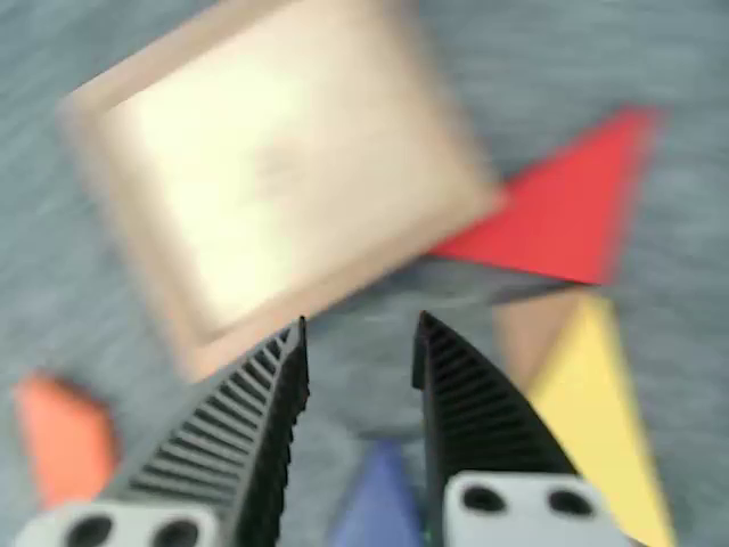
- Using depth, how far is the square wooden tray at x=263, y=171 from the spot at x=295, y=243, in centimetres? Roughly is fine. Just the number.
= 3
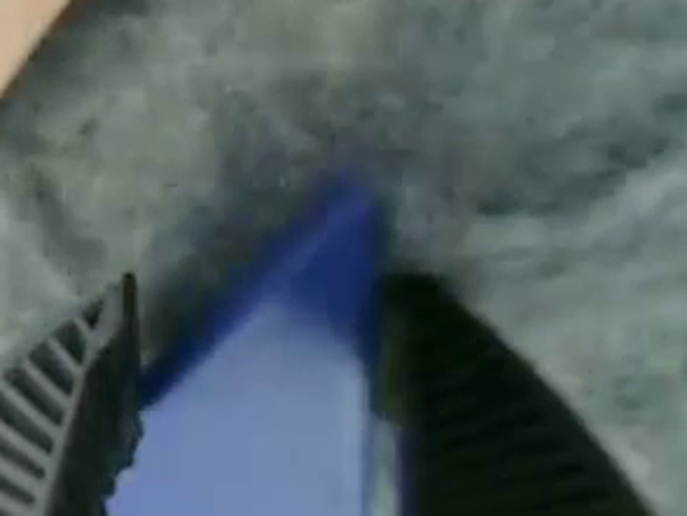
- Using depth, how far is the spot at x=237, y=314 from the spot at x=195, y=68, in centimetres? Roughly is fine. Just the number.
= 3
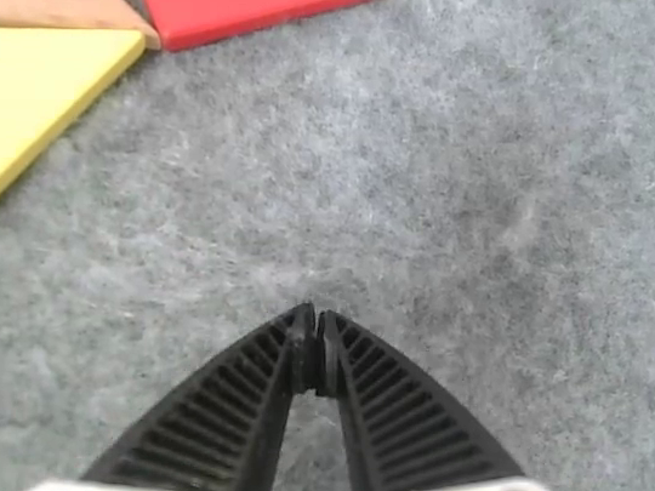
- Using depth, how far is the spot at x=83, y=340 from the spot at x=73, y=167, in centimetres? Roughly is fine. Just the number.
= 4
